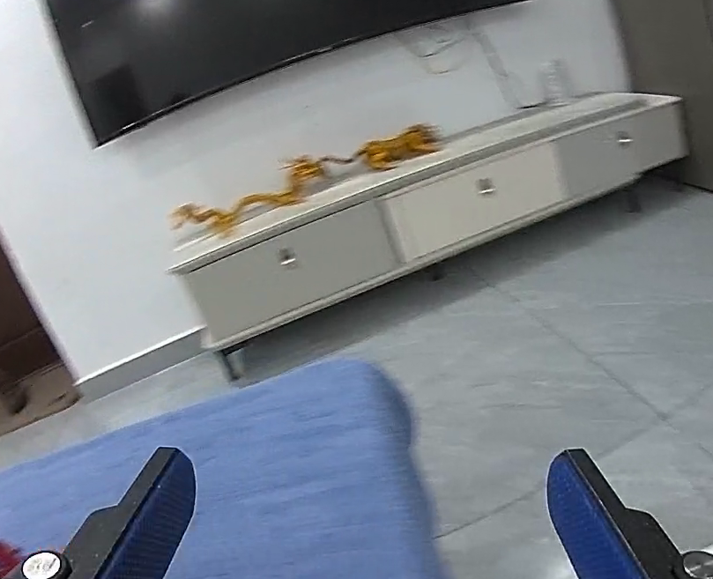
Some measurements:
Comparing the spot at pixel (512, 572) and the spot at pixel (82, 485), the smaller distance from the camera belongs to the spot at pixel (82, 485).
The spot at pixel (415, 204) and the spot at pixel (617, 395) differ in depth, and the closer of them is the spot at pixel (617, 395).
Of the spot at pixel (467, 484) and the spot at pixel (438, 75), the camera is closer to the spot at pixel (467, 484).
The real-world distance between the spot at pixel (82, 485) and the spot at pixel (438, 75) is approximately 1634 millimetres.
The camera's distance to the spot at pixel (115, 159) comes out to 1583 millimetres.
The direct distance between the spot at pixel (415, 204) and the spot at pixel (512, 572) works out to 1079 millimetres.
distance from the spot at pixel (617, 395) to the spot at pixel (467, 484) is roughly 368 millimetres
